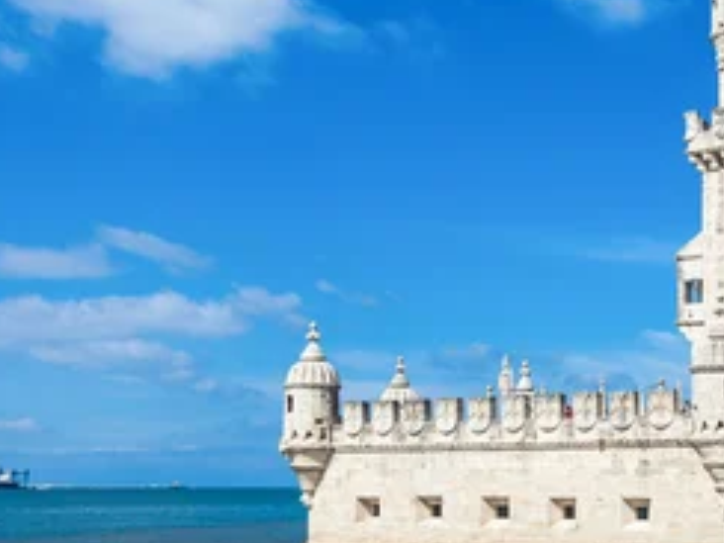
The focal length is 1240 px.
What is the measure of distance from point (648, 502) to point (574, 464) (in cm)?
264

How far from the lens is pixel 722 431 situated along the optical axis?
33154 millimetres

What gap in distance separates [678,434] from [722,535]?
3.10 m

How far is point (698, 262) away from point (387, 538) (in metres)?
14.8

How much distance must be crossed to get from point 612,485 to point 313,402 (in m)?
10.9

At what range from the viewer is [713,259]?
128ft

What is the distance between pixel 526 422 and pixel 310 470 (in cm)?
815

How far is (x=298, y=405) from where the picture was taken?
4185 cm

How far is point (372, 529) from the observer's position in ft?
133

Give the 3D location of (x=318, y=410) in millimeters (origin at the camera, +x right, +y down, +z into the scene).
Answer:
(-1377, 4661, 41650)

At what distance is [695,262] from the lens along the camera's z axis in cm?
4363

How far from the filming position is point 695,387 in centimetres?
3406

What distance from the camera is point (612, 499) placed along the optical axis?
117 ft

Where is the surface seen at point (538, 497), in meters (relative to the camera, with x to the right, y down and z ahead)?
(5.38, 6.90, 37.24)

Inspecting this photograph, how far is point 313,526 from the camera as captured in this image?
138 ft

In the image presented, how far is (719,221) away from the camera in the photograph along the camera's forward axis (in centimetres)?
3877

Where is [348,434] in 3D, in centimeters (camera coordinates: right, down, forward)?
(-40, 542, 4126)
